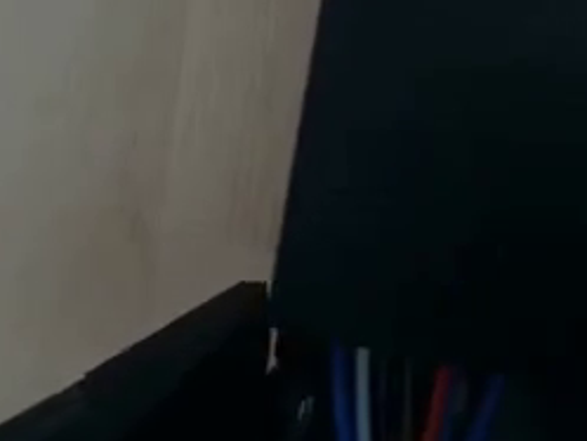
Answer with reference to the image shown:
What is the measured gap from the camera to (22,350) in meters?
0.156

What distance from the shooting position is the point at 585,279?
78mm

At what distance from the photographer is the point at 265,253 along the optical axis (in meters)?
0.140

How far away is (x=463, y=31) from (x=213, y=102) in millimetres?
70

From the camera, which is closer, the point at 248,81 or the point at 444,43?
the point at 444,43

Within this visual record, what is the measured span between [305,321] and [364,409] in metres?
0.013

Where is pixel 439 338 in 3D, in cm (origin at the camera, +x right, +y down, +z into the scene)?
(1.6, 1.3, 8.2)

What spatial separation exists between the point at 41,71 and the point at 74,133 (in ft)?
0.044

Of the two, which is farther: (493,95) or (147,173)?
(147,173)

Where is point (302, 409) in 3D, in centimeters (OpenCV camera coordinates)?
(0.1, 2.2, 9.2)

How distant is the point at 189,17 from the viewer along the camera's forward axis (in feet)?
0.464

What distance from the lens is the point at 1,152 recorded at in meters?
0.154

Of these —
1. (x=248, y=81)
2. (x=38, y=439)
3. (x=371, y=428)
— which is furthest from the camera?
(x=248, y=81)

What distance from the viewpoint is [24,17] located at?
151mm

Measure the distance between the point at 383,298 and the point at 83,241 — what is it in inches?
3.27

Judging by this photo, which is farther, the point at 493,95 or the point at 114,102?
the point at 114,102

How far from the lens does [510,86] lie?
3.09 inches

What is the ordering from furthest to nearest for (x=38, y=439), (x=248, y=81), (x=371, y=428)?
(x=248, y=81), (x=371, y=428), (x=38, y=439)

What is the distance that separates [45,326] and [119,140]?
0.038 meters

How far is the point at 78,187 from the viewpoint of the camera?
150mm

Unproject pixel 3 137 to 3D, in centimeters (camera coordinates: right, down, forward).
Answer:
(-5.4, -1.6, 15.4)

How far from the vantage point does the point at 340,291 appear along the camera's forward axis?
84 mm
